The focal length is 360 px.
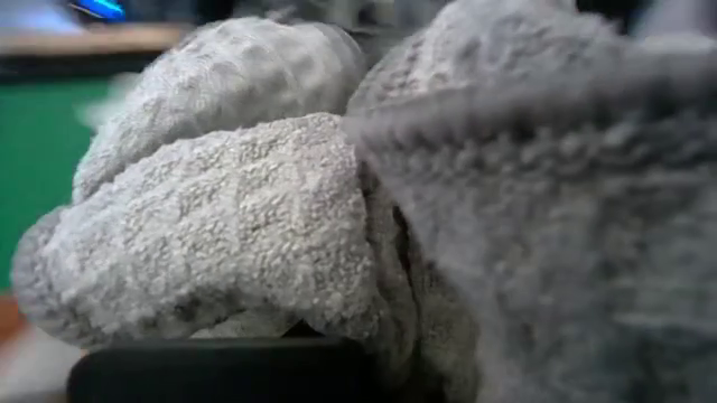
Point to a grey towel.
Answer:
[370,213]

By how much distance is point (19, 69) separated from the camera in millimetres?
574

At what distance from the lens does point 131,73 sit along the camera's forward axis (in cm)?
60.8

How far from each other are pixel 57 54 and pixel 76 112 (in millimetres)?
175

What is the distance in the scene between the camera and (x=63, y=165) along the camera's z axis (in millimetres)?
469

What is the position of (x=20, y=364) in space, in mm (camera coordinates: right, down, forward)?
(-258, 120, 272)

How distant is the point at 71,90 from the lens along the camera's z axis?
57.1cm

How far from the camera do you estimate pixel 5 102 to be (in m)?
0.537

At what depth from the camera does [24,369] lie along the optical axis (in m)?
0.270

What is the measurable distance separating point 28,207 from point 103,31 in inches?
17.09

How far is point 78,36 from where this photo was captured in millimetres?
667

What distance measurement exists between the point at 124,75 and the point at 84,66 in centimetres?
6.7

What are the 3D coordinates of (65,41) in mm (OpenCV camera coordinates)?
(-534, -294, 647)

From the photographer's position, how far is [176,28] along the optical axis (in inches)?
27.98
